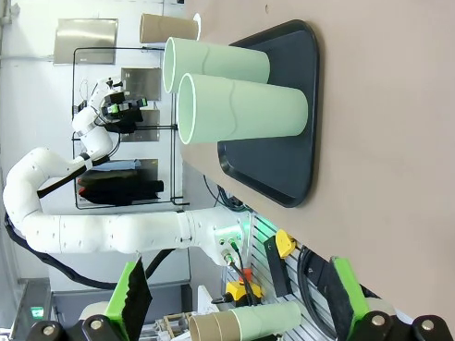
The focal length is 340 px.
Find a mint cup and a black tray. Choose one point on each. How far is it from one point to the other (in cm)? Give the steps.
Mint cup: pixel (186, 56), depth ≈ 45.2 cm
Black tray: pixel (275, 165), depth ≈ 52.1 cm
Offset in the image plane ≈ 20.2 cm
Depth offset = 52.1 − 45.2 = 6.9 cm
Straight-line distance = √(offset in the image plane² + depth offset²) = √(20.2² + 6.9²) = 21.3 cm
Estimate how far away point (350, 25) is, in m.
0.342
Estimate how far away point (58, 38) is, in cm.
353.2
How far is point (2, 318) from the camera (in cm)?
312.6
